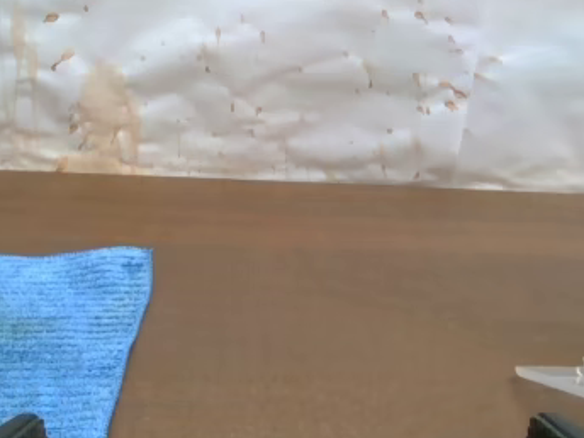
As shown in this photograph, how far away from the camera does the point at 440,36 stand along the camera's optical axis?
0.583 meters

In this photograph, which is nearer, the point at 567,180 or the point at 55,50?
the point at 55,50

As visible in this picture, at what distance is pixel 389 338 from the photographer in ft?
1.288

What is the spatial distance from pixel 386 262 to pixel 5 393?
31.2cm

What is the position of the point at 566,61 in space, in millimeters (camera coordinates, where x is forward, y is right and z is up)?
(608, 295, 168)

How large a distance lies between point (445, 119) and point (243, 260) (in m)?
0.298

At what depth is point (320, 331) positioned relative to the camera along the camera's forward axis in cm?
39.1

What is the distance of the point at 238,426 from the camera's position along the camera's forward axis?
30.7 centimetres

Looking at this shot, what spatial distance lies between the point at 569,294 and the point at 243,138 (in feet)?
1.157

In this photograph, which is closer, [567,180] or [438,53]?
[438,53]

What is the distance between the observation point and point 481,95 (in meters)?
0.613

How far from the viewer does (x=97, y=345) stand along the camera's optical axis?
0.349m

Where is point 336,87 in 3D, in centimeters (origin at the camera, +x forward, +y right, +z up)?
(59.3, 4.7, 13.9)

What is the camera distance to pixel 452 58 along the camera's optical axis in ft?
1.945

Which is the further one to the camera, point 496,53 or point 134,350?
point 496,53

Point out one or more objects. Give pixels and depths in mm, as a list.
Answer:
- wall (253, 56): 572 mm

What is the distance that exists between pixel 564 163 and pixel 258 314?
450 millimetres

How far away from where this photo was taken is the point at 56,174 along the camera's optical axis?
58.5 cm
